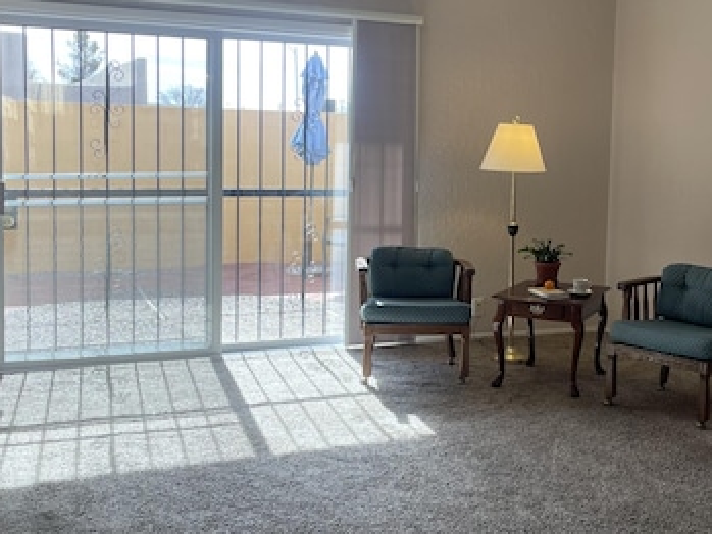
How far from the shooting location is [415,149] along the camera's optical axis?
232 inches

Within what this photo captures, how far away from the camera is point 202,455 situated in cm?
406

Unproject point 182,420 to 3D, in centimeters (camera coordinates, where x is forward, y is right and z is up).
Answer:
(452, -81, -73)

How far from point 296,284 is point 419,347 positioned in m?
0.89

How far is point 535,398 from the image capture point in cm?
484

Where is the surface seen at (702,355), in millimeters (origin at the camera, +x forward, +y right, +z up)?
(4257, 1672, -431)

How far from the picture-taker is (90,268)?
5.46 metres

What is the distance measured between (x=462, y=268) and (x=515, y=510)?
2.13 metres

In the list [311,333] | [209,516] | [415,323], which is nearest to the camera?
[209,516]

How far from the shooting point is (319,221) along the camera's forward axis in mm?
5883

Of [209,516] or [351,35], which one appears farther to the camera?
[351,35]

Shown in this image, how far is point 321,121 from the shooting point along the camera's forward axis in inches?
228

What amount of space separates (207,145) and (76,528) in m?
2.75

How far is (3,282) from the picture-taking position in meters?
5.33

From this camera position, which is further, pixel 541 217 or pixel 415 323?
pixel 541 217

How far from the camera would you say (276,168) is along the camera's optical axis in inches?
226

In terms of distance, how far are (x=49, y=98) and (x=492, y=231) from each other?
2.89m

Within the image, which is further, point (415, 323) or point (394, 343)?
point (394, 343)

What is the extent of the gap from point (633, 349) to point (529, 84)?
91.6 inches

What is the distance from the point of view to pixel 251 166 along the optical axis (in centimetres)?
568

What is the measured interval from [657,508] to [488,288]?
118 inches

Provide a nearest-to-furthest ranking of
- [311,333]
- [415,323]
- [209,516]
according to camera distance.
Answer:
[209,516], [415,323], [311,333]

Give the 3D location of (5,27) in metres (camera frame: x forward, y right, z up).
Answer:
(5.13, -1.88, 1.30)
